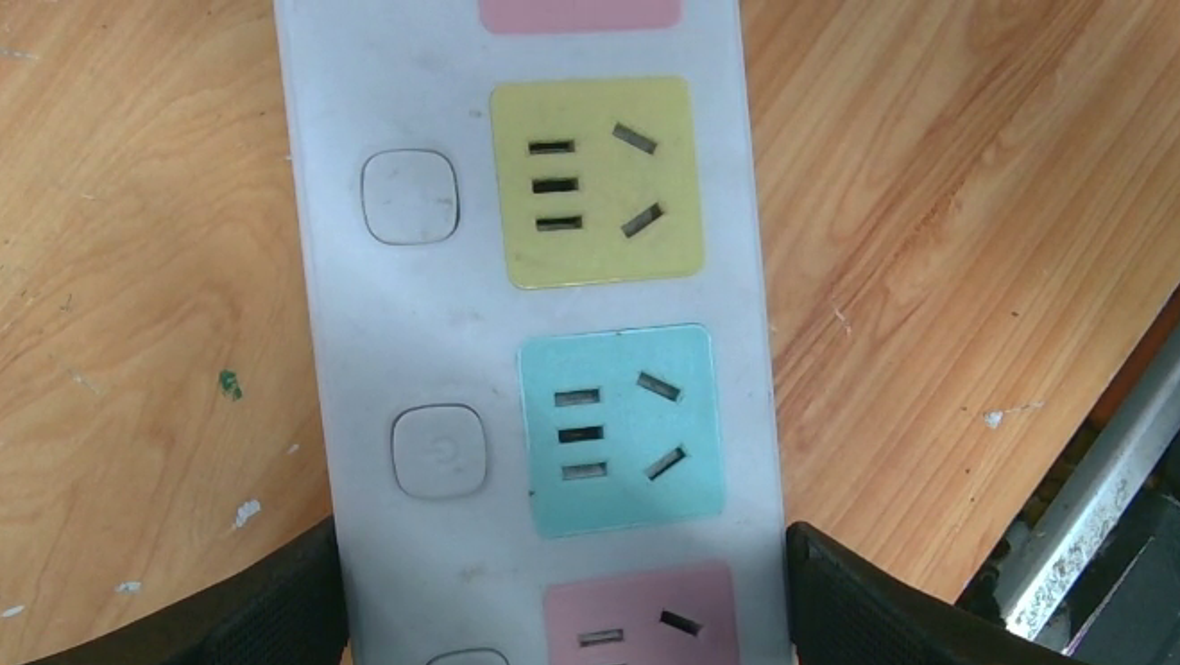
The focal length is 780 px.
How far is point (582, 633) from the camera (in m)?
0.13
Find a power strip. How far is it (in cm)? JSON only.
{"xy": [520, 129], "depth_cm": 12.4}
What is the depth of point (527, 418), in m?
0.13
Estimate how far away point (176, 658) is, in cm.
8.1
